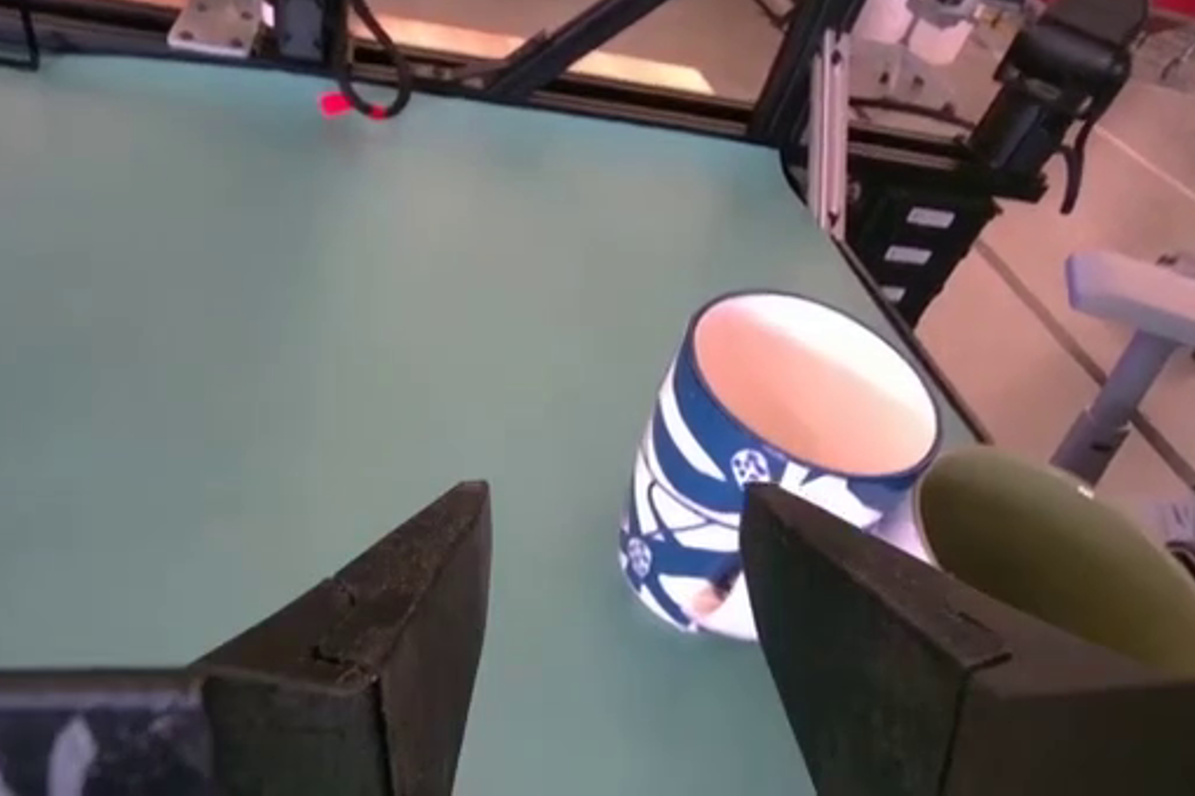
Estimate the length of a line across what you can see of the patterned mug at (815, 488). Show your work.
Actual span ~ 8.4 cm
Endpoints: (647, 429), (909, 521)
Apparent span = sqrt((909 - 647)**2 + (521 - 429)**2) = 278 px
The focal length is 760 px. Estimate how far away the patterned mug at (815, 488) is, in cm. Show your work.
Depth = focal length * actual span / apparent span = 760 * 8.4 / 278 = 23.0 cm
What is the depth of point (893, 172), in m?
0.650
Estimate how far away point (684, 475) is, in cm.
23.6
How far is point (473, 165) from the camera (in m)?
0.492
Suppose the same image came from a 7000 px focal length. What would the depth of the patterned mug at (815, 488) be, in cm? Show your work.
Depth = focal length * actual span / apparent span = 7000 * 8.4 / 278 = 211.5 cm
